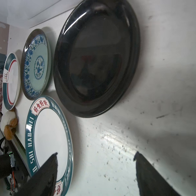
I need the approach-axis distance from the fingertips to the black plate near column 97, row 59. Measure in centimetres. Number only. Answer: 9.2
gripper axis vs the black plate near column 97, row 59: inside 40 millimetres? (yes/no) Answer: No.
